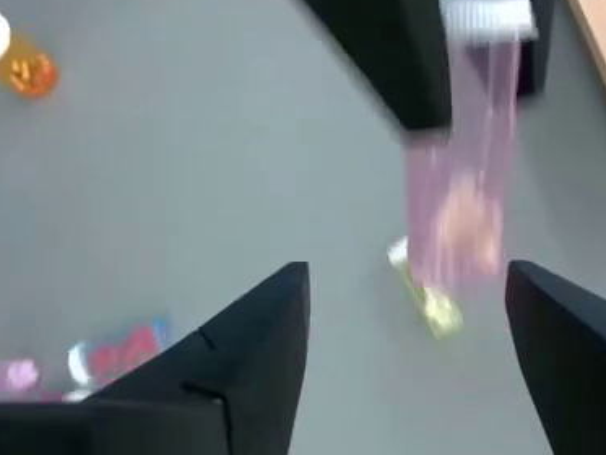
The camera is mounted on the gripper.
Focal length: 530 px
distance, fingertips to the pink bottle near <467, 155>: 29 mm
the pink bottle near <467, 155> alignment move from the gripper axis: right by 9 mm, up by 27 mm
